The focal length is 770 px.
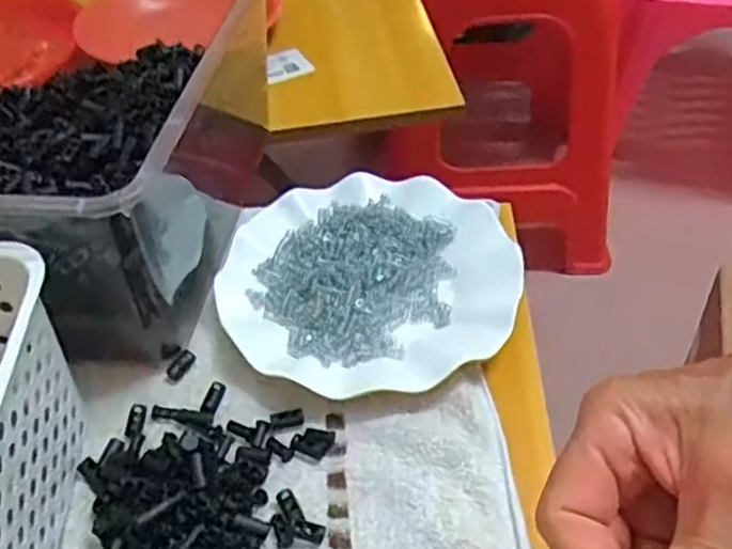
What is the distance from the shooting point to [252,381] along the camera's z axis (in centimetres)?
44.7

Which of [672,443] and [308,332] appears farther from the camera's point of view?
[308,332]

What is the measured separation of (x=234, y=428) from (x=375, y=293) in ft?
0.390

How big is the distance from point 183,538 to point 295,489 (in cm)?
6.2

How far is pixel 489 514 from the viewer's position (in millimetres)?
379

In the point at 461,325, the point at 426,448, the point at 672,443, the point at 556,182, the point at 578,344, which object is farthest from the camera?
the point at 578,344

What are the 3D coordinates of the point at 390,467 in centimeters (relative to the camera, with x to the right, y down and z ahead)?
(1.3, 10.1, 39.9)

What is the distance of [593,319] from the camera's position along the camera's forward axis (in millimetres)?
1203

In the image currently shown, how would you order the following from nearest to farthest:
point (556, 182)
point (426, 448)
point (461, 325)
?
point (426, 448), point (461, 325), point (556, 182)

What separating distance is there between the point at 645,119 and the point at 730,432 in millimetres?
1296

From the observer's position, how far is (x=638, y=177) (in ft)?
4.526

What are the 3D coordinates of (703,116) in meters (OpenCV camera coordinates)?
(0.642, -0.300, 1.455)

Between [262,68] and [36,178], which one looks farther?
[262,68]

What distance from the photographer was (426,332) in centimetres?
45.6

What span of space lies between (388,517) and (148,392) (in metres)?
0.159

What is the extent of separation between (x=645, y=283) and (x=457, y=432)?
894mm

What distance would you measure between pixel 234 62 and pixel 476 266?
0.254 m

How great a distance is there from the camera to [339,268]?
0.480 meters

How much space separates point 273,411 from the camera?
0.431 m

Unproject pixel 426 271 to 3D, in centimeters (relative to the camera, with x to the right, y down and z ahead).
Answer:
(3.9, -0.2, 48.7)

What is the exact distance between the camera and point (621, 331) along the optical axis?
3.936ft

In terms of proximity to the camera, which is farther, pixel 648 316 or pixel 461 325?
pixel 648 316

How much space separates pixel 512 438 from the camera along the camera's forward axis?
415 millimetres
